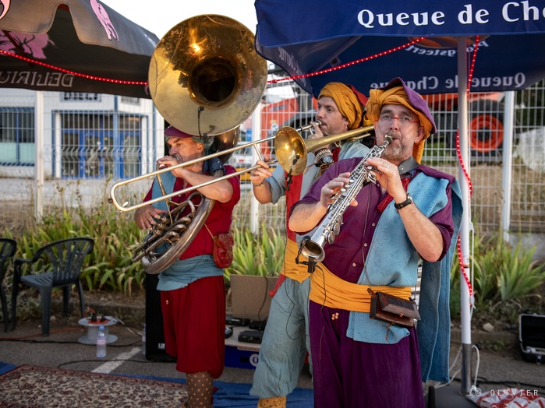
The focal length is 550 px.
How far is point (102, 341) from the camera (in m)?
4.855
